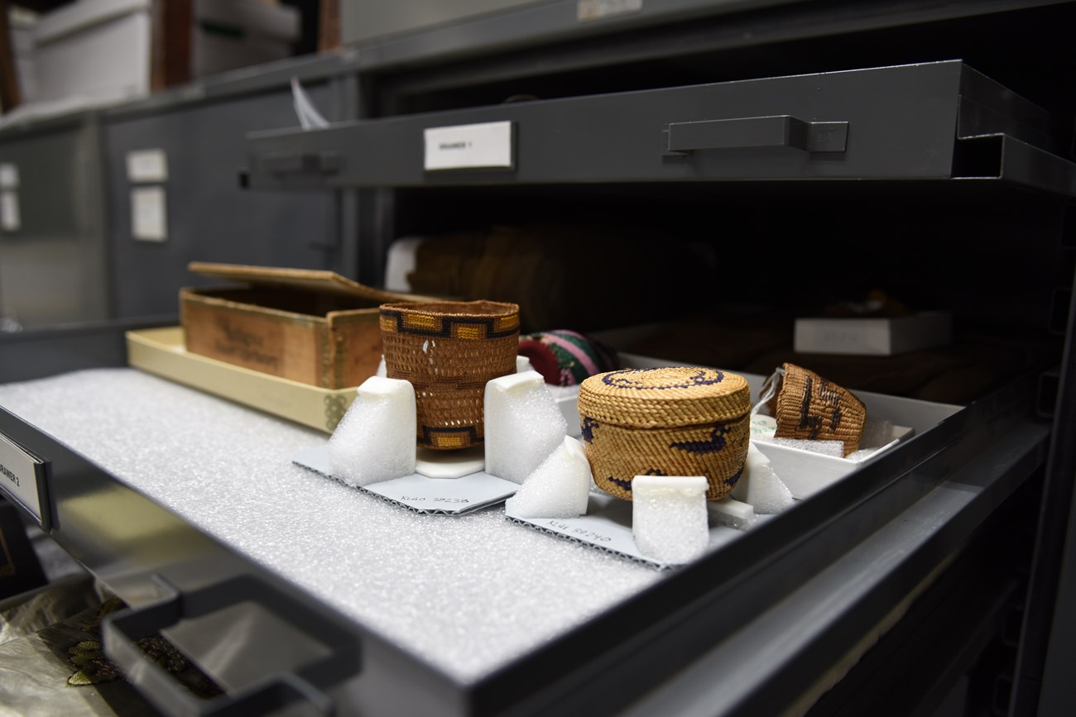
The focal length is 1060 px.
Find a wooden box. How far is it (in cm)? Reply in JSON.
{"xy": [287, 323], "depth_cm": 94.5}
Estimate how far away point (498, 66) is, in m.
1.09
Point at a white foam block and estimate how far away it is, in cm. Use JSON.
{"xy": [376, 434], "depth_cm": 76.3}
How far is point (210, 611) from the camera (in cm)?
60.0
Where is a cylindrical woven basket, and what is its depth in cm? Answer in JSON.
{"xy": [665, 427], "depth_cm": 67.1}
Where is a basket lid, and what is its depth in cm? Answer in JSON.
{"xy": [665, 397], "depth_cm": 67.2}
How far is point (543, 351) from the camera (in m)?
0.95
